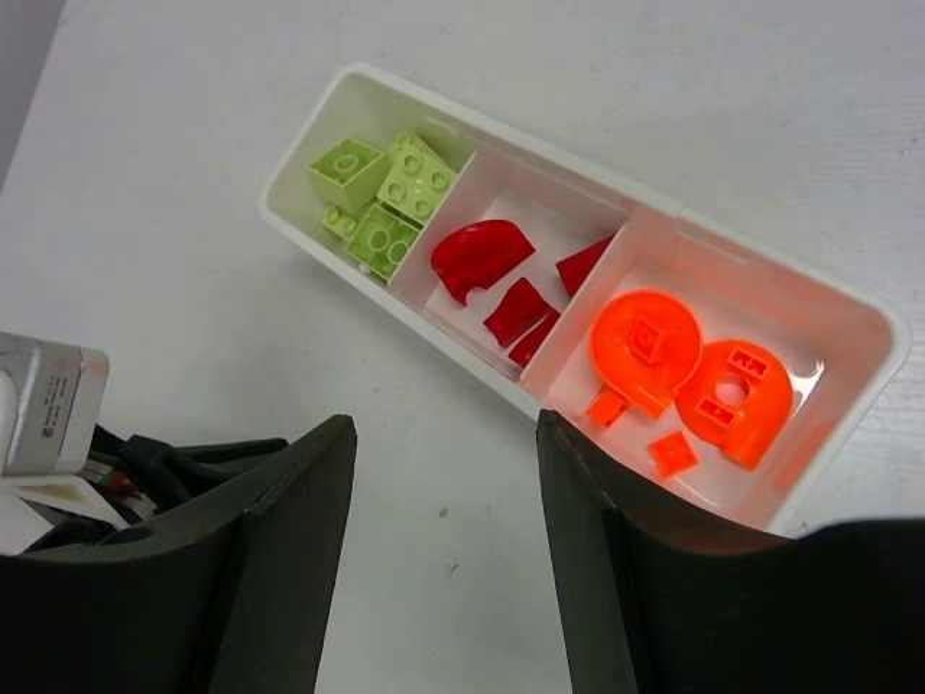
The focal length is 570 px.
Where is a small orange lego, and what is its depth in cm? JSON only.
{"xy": [672, 454], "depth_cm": 25.0}
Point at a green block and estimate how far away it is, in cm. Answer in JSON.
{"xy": [349, 177], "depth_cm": 30.8}
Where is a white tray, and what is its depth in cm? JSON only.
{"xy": [840, 340], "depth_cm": 21.5}
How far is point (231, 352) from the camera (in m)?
0.38
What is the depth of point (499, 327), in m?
0.29
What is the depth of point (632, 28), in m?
0.31
